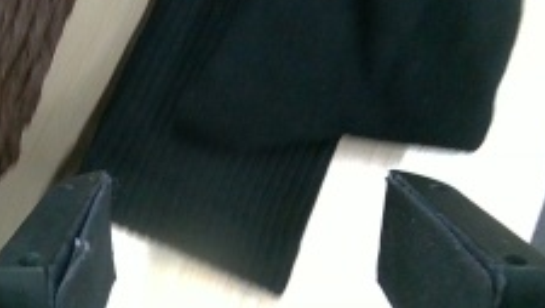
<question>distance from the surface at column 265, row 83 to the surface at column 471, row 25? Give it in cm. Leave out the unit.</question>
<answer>7.4</answer>
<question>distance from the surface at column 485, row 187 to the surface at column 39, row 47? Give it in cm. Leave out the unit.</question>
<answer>15.4</answer>
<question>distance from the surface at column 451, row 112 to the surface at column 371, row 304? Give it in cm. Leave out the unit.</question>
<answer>7.0</answer>
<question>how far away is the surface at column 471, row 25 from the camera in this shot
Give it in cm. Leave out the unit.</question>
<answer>19.2</answer>
